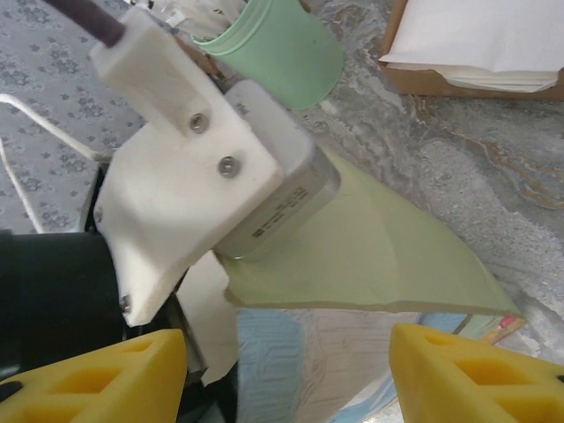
the point at [112, 136] to the point at [383, 173] depth separation:
0.358 m
the mint cup near [282, 43] to the point at [286, 214] depth separation:
0.261 m
the point at [33, 133] to the point at [39, 256] depth separation:
0.516 m
the point at [406, 72] to the point at [53, 293] depth separation:
0.218 m
